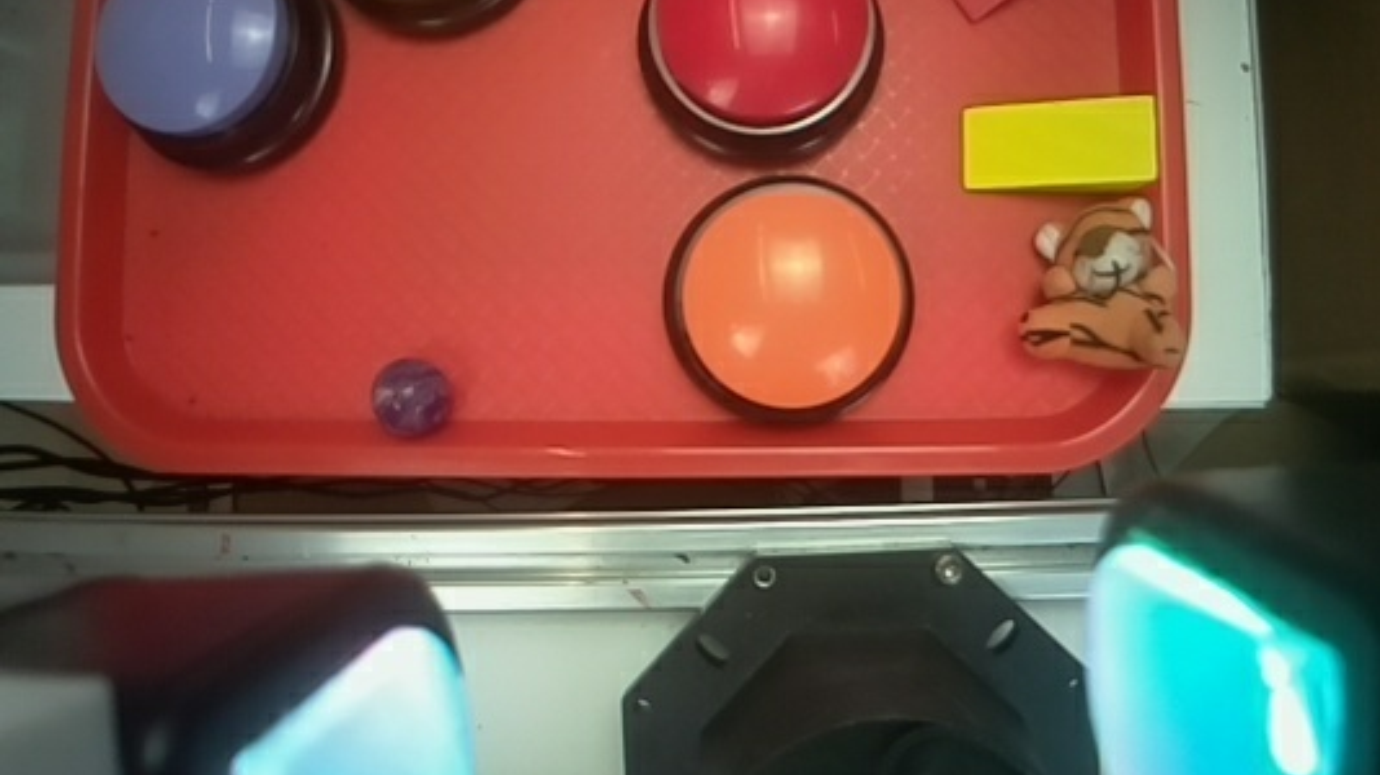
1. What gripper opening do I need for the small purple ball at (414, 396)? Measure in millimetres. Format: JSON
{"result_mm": 26}
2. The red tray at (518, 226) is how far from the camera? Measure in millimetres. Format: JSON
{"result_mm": 304}
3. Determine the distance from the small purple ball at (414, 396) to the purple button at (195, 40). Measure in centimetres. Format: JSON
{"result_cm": 14.2}
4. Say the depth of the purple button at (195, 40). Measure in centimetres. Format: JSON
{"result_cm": 27.4}
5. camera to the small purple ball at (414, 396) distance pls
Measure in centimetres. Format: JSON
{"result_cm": 28.1}
